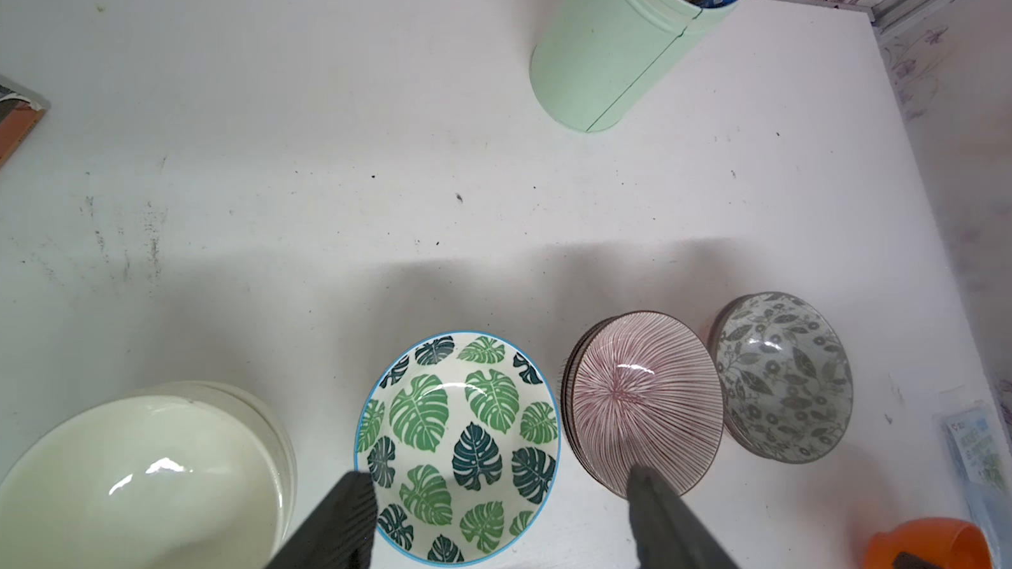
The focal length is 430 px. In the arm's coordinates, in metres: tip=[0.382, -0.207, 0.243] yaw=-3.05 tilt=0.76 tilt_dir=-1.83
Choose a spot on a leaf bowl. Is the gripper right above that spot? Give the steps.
Leaf bowl: at (458, 435)
Where the gripper would land: (407, 402)
Gap right in the image ~ 0.036 m
Gap up in the image ~ -0.021 m
Image right, in the arm's axes = (cos(yaw), sin(yaw)) = (cos(-3.05), sin(-3.05)) = (-0.996, -0.091)
Image up, in the arm's axes = (-sin(yaw), cos(yaw)) = (0.091, -0.996)
Move = gap right * image right + gap up * image up = 0.036 * (-0.996, -0.091) + (-0.021) * (0.091, -0.996) = (-0.038, 0.018) m
Target = tip + move = (0.382, -0.207) + (-0.038, 0.018) = (0.344, -0.189) m
Distance to move = sqrt((-0.038)**2 + 0.018**2) = 0.042 m
Lined up (within 0.02 m)? 0.042 >= 0.02, so no
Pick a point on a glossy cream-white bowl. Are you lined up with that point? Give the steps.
Glossy cream-white bowl: at (139, 512)
Where the gripper would land: (407, 402)
Gap right in the image ~ -0.135 m
Gap up in the image ~ -0.046 m
Image right, in the arm's axes = (cos(yaw), sin(yaw)) = (cos(-3.05), sin(-3.05)) = (-0.996, -0.091)
Image up, in the arm's axes = (-sin(yaw), cos(yaw)) = (0.091, -0.996)
Move = gap right * image right + gap up * image up = -0.135 * (-0.996, -0.091) + (-0.046) * (0.091, -0.996) = (0.130, 0.058) m
Target = tip + move = (0.382, -0.207) + (0.130, 0.058) = (0.512, -0.149) m
Distance to move = sqrt(0.130**2 + 0.058**2) = 0.142 m
Lined up (within 0.02 m)? 0.142 >= 0.02, so no
